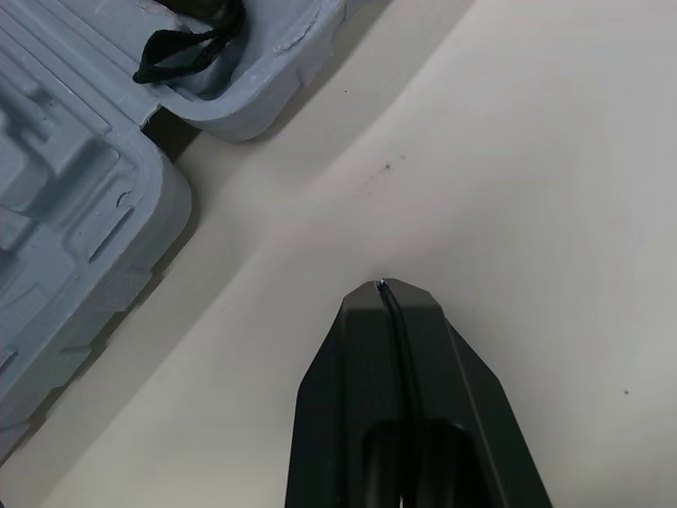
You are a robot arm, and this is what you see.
<question>Could you work out the distance between the spot at (570, 321) and the spot at (234, 61) in millimeters?</question>
<answer>Somewhere around 108 mm.</answer>
<question>the depth at the spot at (409, 223) in millimeters?</question>
<answer>Depth: 108 mm.</answer>
<question>How much further from the lens than the spot at (300, 406) is the spot at (202, 358) in millimeters?</question>
<answer>The spot at (202, 358) sits 48 mm further back.</answer>
<question>how far away is the spot at (292, 184) from the camera in this shot
Give it in millimeters.</question>
<answer>Close to 115 mm.</answer>
<question>distance from camera to the spot at (116, 323) in millimeters?</question>
<answer>117 mm from the camera.</answer>
<question>So how far away from us is the spot at (570, 321) in this picture in millimeters?</question>
<answer>The camera is 97 mm from the spot at (570, 321).</answer>
<question>How far is the spot at (409, 223) from the spot at (292, 184) in millimeters?</question>
<answer>It comes to 34 mm.</answer>
<question>If I'm looking through this camera, how far away is the spot at (234, 61) in millimeters?</question>
<answer>Looks like 113 mm.</answer>
